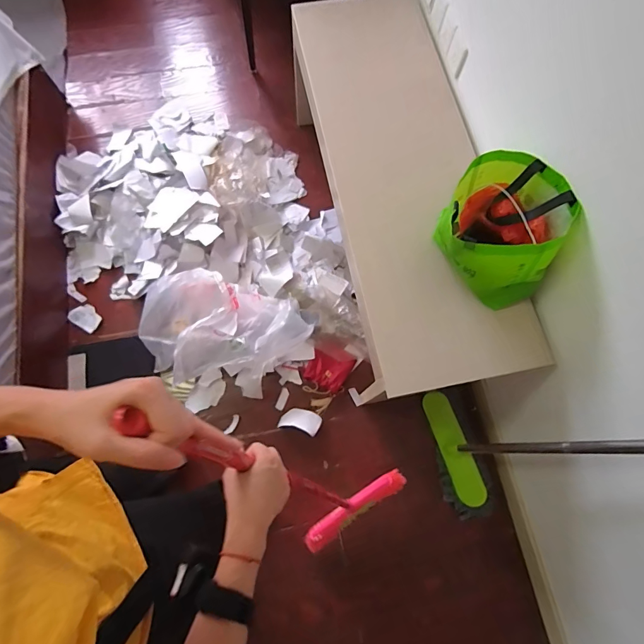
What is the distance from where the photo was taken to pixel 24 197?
133.7 cm

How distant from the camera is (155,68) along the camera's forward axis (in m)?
1.80

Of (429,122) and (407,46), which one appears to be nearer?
(407,46)

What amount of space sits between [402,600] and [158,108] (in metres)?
2.10

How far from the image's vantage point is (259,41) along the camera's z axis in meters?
1.58

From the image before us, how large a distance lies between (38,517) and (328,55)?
1.50 metres

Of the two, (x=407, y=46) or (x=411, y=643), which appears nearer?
(x=411, y=643)

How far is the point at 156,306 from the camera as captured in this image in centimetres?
132.4

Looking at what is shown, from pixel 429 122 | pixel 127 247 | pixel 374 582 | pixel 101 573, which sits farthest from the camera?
pixel 127 247

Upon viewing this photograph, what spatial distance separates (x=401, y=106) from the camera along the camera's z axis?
1.34m

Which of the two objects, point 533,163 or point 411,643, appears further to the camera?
point 411,643

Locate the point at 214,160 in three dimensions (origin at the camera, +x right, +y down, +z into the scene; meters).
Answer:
(-0.436, -0.659, 1.559)

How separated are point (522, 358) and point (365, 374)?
0.54 meters

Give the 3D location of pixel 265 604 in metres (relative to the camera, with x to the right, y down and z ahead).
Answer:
(-0.188, 0.939, 1.274)

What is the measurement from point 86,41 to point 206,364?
1.74m

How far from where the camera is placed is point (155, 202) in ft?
4.80

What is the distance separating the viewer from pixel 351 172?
152.5 centimetres

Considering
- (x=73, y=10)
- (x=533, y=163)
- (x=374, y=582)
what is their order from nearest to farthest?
(x=533, y=163)
(x=374, y=582)
(x=73, y=10)

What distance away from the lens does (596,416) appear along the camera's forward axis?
84.7 centimetres

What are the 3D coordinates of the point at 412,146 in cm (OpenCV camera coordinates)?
(33.2, -64.5, 140.5)

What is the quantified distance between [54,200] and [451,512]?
73.12 inches

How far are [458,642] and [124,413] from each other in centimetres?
127.5

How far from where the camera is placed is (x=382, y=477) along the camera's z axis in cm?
111.0
